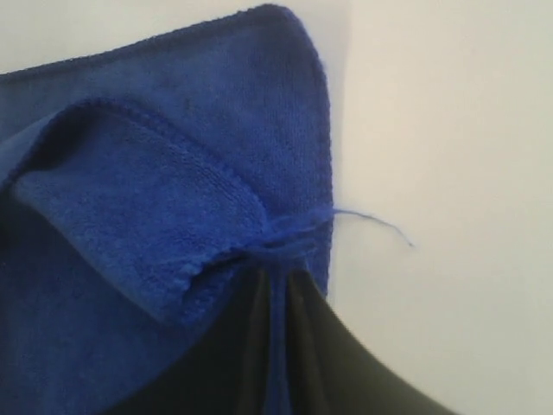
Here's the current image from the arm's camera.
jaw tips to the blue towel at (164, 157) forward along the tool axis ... 52 mm
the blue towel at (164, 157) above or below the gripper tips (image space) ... above
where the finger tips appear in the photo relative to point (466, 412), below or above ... above
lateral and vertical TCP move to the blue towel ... 40 mm left and 28 mm up
